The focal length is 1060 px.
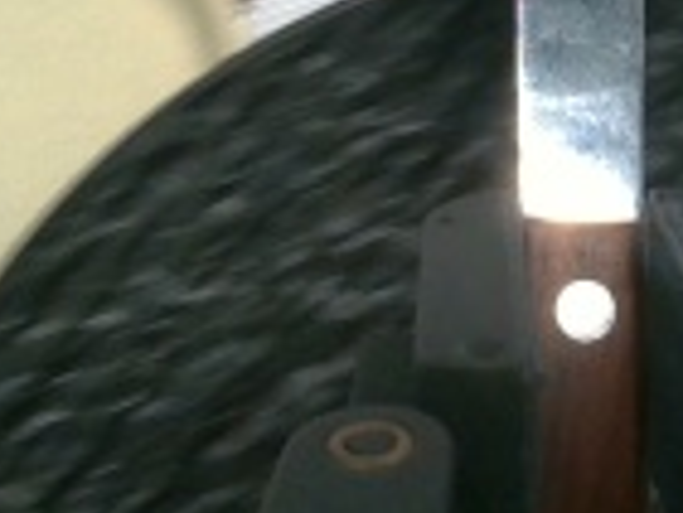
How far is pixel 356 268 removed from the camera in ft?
0.473

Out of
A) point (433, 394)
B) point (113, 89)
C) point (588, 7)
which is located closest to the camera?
point (433, 394)

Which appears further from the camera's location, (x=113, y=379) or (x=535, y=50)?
(x=113, y=379)

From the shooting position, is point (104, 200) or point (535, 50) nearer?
point (535, 50)

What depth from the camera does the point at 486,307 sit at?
3.14 inches

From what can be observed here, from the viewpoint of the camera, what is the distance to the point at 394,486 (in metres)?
0.065

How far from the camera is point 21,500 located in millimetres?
142

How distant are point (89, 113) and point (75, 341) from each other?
0.143 ft

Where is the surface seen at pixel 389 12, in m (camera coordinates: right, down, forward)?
(0.007, -0.033, 0.143)

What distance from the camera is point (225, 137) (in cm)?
14.5

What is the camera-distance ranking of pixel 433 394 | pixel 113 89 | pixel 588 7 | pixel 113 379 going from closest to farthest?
1. pixel 433 394
2. pixel 588 7
3. pixel 113 379
4. pixel 113 89

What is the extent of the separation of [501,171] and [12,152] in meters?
0.079

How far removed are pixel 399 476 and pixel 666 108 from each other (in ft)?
0.298

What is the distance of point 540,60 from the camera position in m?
0.095

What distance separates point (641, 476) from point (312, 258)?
0.066m

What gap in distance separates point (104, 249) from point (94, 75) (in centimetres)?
4.0

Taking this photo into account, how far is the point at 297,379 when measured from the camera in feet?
0.472

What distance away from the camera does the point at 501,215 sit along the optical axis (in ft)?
0.312

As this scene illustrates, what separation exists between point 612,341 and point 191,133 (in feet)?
0.243

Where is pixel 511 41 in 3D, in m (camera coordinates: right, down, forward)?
(0.024, -0.030, 0.142)

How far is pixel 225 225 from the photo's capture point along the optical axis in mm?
145

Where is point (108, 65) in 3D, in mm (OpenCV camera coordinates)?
(-36, -31, 172)

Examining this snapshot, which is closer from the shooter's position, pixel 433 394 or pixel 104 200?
pixel 433 394
